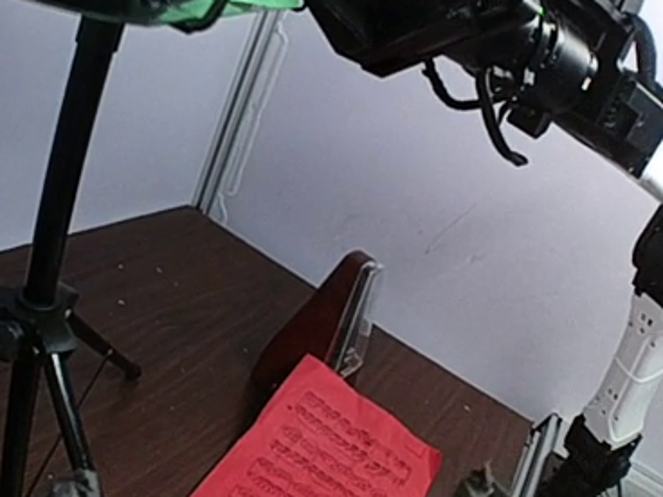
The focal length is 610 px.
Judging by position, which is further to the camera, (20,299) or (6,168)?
(6,168)

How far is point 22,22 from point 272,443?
544 mm

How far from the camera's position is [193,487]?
21.46 inches

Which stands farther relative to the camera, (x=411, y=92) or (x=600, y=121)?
(x=411, y=92)

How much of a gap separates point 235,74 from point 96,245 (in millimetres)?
387

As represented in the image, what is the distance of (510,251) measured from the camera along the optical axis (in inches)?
35.40

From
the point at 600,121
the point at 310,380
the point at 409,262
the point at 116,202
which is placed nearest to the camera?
the point at 600,121

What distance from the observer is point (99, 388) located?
0.602 metres

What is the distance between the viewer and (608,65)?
1.045 ft

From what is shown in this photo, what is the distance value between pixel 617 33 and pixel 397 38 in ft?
0.485

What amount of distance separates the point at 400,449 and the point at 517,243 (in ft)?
1.264

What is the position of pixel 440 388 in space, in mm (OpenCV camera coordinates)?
(162, 206, 872)

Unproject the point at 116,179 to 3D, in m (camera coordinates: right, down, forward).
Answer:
(-0.325, -0.103, 0.872)

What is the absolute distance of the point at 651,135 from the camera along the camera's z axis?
1.130 feet

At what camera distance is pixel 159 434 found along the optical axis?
1.918 feet

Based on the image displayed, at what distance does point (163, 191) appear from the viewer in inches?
39.21

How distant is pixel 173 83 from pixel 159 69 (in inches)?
1.91

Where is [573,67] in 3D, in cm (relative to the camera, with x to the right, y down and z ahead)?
(13.4, -9.6, 30.4)

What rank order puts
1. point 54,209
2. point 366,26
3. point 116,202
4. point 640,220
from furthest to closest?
point 116,202
point 640,220
point 54,209
point 366,26

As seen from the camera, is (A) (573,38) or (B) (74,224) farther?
(B) (74,224)

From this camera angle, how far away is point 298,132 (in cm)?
102.0

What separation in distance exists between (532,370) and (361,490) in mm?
418

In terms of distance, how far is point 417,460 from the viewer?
2.169 ft
